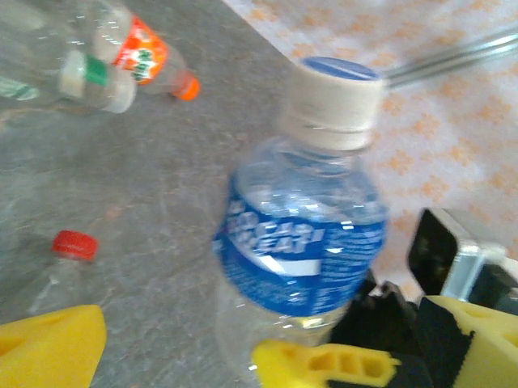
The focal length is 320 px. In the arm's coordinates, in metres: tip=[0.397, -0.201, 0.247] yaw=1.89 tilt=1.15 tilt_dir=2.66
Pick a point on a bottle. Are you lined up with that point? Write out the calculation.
Bottle: at (303, 242)
Going straight down, the gripper lands: left of the picture
Offset right in the picture ≈ 0.016 m
Offset up in the picture ≈ 0.021 m
Picture right, in the arm's axes = (cos(yaw), sin(yaw)) = (cos(1.89), sin(1.89)) = (-0.314, 0.949)
Picture up, in the arm's axes = (-sin(yaw), cos(yaw)) = (-0.949, -0.314)
Move = offset right × picture right + offset up × picture up = 0.016 × (-0.314, 0.949) + 0.021 × (-0.949, -0.314) = (-0.025, 0.009) m
New position = tip + move = (0.397, -0.201) + (-0.025, 0.009) = (0.372, -0.192) m
Length of the move = √((-0.025)² + 0.009²) = 0.027 m
Lined up (within 0.02 m)? 0.027 ≥ 0.02, so no
